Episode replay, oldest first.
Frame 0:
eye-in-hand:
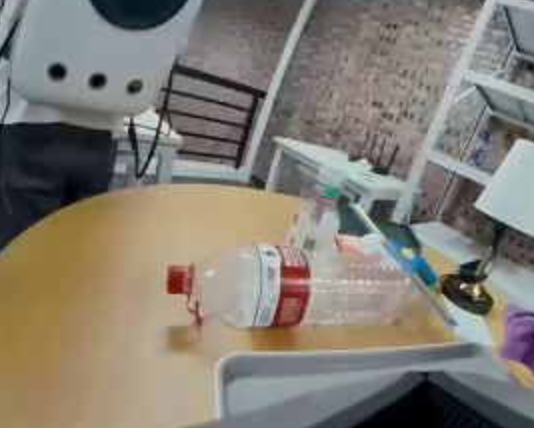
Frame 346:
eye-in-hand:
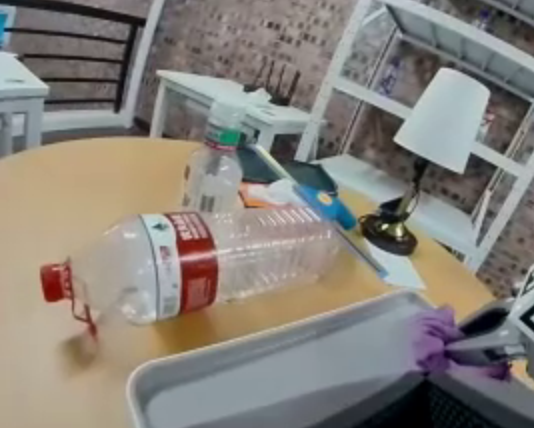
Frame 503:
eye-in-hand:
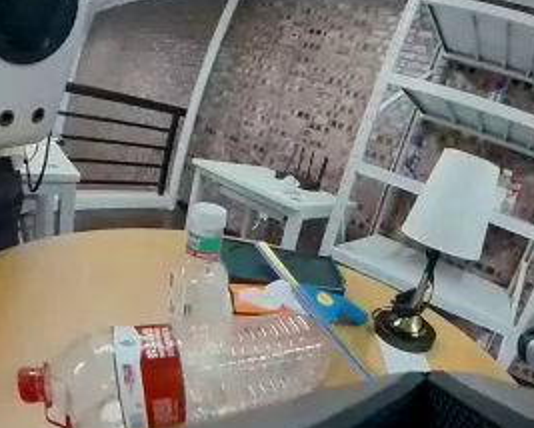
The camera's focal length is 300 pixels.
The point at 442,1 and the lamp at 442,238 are 1.20 meters apart.
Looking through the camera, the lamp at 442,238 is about 0.43 meters away.
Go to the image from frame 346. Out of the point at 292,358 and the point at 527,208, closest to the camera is the point at 292,358.
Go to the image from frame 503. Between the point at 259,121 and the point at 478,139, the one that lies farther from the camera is the point at 259,121.
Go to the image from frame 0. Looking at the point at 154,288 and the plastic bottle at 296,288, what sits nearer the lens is the plastic bottle at 296,288.
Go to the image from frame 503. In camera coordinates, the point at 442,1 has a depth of 1.00 meters.
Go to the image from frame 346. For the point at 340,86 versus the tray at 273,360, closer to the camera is the tray at 273,360.
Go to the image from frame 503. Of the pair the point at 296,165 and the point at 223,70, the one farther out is the point at 223,70.
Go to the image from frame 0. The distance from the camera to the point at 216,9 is 4.61 meters.
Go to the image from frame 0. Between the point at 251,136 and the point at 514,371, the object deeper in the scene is the point at 251,136.
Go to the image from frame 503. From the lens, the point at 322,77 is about 2.19 meters away.
